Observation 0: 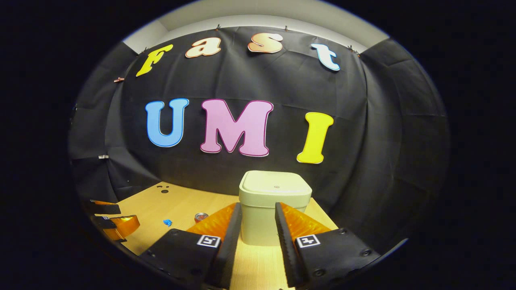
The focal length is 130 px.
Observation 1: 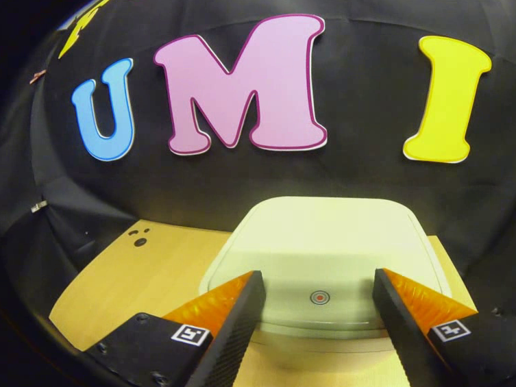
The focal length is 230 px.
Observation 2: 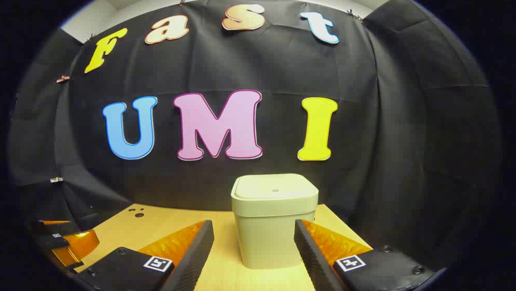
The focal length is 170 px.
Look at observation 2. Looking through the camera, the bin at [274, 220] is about 33.3 centimeters away.
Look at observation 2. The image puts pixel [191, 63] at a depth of 57.9 centimeters.
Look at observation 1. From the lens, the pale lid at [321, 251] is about 19.0 centimeters away.
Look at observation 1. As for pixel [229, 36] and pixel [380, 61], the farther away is pixel [229, 36].
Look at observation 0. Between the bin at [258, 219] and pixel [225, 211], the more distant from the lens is the bin at [258, 219].
